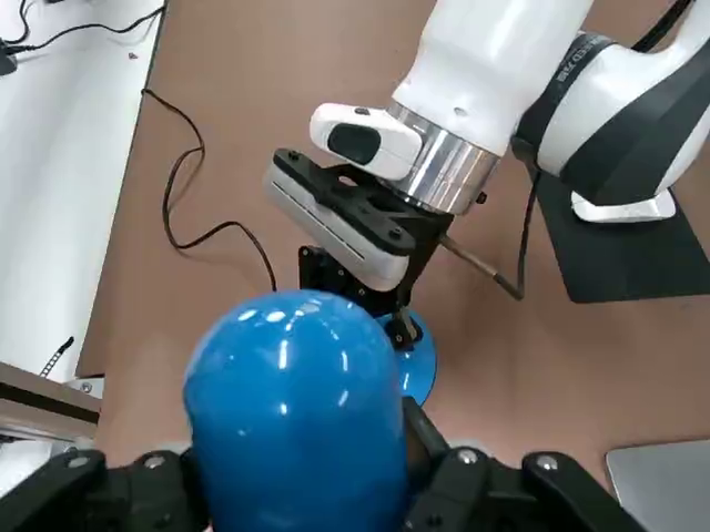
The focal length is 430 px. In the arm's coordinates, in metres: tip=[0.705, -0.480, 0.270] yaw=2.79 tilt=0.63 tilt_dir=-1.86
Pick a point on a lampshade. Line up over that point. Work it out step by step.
Lampshade: at (295, 388)
Where the gripper would land: (334, 411)
Error right in the picture ~ -0.001 m
Error up in the picture ~ -0.009 m, ignoring height (the point only appears above the landing spot because of the viewpoint)
Picture right, in the arm's axes = (cos(yaw), sin(yaw)) = (cos(2.79), sin(2.79)) = (-0.939, 0.344)
Picture up, in the arm's axes = (-sin(yaw), cos(yaw)) = (-0.344, -0.939)
Move = error right * picture right + error up * picture up = -0.001 * (-0.939, 0.344) + (-0.009) * (-0.344, -0.939) = (0.004, 0.008) m
Goal = tip + move = (0.705, -0.480) + (0.004, 0.008) = (0.709, -0.472) m
Distance to move = sqrt(0.004**2 + 0.008**2) = 0.009 m
Lined up already (within 0.02 m)? 0.009 < 0.02, so yes
